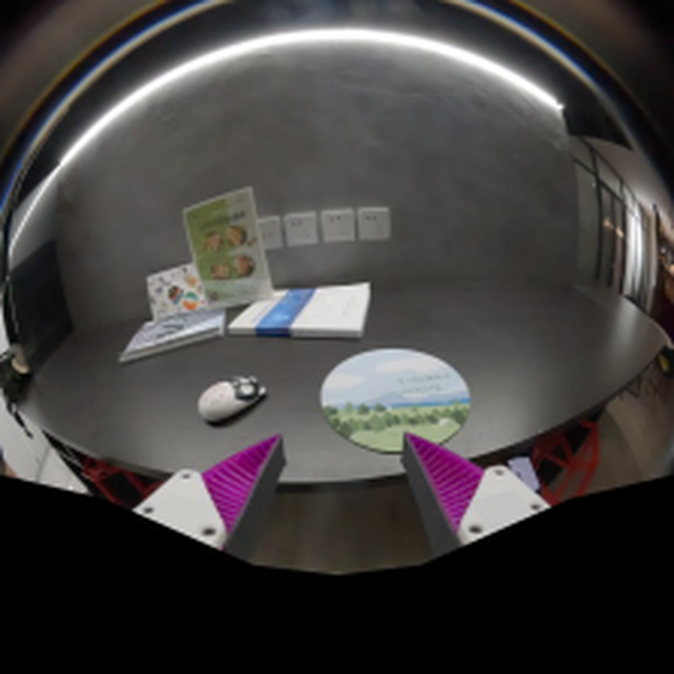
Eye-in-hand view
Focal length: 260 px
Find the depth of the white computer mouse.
Measured from the camera, the white computer mouse is 0.344 metres away.

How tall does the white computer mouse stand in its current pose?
The white computer mouse rises 0.038 metres from the table.

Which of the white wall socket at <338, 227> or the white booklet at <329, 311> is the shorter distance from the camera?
Checking the white wall socket at <338, 227> against the white booklet at <329, 311>, the one with less depth is the white booklet.

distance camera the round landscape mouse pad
The round landscape mouse pad lies at roughly 0.356 metres from the camera.

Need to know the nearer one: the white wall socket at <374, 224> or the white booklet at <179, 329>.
Comparing the white wall socket at <374, 224> and the white booklet at <179, 329>, the smaller distance from the camera belongs to the white booklet.

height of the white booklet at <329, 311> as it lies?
In this pose, the height of the white booklet at <329, 311> is 0.035 metres.

